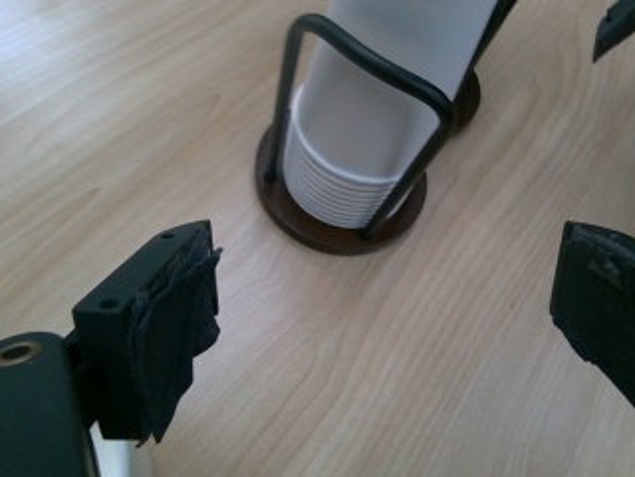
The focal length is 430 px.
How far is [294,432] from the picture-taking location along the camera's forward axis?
0.208 metres

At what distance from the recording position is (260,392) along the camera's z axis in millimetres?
215

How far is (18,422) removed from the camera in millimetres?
53

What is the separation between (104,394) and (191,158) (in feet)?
0.706

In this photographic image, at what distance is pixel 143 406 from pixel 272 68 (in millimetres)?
280

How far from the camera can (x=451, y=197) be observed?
0.282m

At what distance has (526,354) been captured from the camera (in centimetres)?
24.1

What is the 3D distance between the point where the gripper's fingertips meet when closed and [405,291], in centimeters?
14.2

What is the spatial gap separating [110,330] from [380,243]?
0.195 m

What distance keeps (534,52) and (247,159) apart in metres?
0.272

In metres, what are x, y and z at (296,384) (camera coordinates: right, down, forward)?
(-0.010, 0.074, 0.218)

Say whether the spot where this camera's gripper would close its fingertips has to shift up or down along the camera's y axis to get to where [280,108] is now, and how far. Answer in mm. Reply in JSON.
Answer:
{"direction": "up", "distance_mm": 66}

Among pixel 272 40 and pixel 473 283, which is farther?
pixel 272 40

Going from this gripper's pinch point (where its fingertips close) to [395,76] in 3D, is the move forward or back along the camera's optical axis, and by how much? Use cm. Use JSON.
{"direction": "forward", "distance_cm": 2.5}

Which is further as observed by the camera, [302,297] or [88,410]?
[302,297]

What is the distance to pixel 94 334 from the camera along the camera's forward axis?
0.066 metres

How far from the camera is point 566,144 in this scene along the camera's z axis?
1.048 ft

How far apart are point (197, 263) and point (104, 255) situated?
172mm

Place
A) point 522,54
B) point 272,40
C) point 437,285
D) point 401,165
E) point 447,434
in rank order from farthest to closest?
point 522,54 > point 272,40 > point 437,285 > point 447,434 > point 401,165

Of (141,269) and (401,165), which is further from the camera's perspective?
(401,165)

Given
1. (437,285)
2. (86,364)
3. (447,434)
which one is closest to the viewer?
(86,364)

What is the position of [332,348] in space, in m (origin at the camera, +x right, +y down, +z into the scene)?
(0.008, 0.058, 0.228)

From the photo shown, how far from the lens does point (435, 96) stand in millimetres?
140

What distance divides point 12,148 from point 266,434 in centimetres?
21.3

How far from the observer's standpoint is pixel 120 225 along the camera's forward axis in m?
0.242

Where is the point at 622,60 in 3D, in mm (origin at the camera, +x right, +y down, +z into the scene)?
(279, -163, 377)

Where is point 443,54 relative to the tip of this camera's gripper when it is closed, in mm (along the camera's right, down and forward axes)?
(28, -72, 35)
